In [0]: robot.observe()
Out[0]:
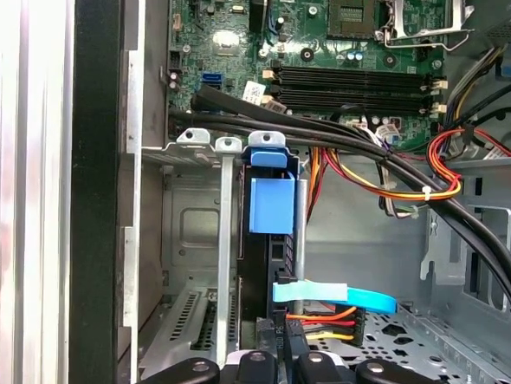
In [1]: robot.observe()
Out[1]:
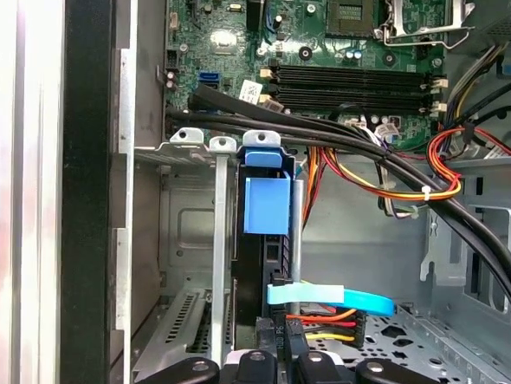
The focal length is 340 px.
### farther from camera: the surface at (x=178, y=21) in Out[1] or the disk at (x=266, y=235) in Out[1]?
The surface at (x=178, y=21) in Out[1].

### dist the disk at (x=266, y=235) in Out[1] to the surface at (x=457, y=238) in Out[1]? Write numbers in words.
One hundred eighty-one millimetres.

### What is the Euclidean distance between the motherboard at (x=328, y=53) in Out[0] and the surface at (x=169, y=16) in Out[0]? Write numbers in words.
One hundred forty-one millimetres.

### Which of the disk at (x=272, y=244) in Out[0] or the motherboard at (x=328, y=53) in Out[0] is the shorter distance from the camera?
The disk.

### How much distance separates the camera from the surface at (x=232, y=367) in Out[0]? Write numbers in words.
One hundred sixteen millimetres.

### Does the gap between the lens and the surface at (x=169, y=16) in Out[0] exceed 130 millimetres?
Yes.

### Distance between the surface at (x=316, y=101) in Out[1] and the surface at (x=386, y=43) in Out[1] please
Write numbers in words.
Eighty-three millimetres.

